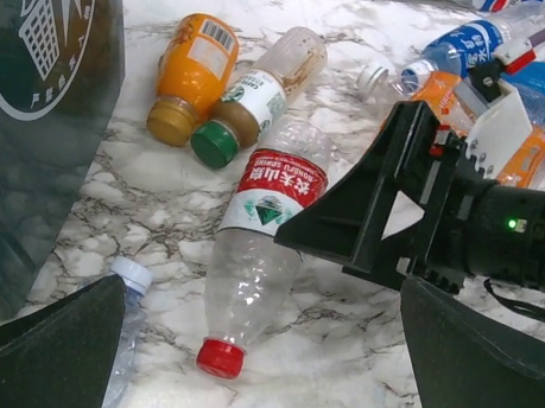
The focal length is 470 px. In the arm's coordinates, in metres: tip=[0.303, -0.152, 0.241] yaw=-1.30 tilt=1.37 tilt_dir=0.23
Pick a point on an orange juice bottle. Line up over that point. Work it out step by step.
Orange juice bottle: at (198, 61)
Where the gripper would land: (212, 397)
Error right in the image ≈ -0.037 m
Error up in the image ≈ 0.271 m
Image right, in the arm's axes = (cos(yaw), sin(yaw)) = (cos(-1.30), sin(-1.30)) = (0.267, -0.964)
Image up, in the arm's axes = (-sin(yaw), cos(yaw)) = (0.964, 0.267)
Move = error right * image right + error up * image up = -0.037 * (0.267, -0.964) + 0.271 * (0.964, 0.267) = (0.251, 0.108) m
Target = tip + move = (0.303, -0.152) + (0.251, 0.108) = (0.554, -0.044) m
Length of the move = sqrt(0.251^2 + 0.108^2) = 0.273 m
Lined up before the move (within 0.02 m)? 0.273 >= 0.02, so no
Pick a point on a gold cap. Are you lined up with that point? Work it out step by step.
Gold cap: at (172, 120)
Where the gripper would land: (212, 397)
Error right in the image ≈ -0.054 m
Error up in the image ≈ 0.218 m
Image right, in the arm's axes = (cos(yaw), sin(yaw)) = (cos(-1.30), sin(-1.30)) = (0.267, -0.964)
Image up, in the arm's axes = (-sin(yaw), cos(yaw)) = (0.964, 0.267)
Move = error right * image right + error up * image up = -0.054 * (0.267, -0.964) + 0.218 * (0.964, 0.267) = (0.196, 0.110) m
Target = tip + move = (0.303, -0.152) + (0.196, 0.110) = (0.499, -0.042) m
Length of the move = sqrt(0.196^2 + 0.110^2) = 0.225 m
Lined up (within 0.02 m)? 0.225 >= 0.02, so no
